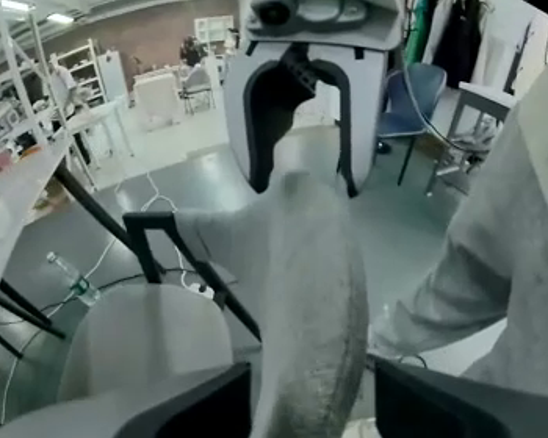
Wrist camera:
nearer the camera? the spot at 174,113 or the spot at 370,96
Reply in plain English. In the depth comparison of the spot at 174,113 and the spot at 370,96, the closer one is the spot at 370,96.
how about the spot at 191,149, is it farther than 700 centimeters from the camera No.
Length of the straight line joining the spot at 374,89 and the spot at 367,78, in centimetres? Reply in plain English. From the spot at 374,89 to the spot at 367,78 it is 0.8 centimeters.
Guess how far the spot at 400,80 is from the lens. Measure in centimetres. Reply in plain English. From where the picture was taken, the spot at 400,80 is about 138.0 centimeters away.
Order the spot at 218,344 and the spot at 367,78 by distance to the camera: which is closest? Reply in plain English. Of the two, the spot at 218,344 and the spot at 367,78, the one nearest the camera is the spot at 367,78.
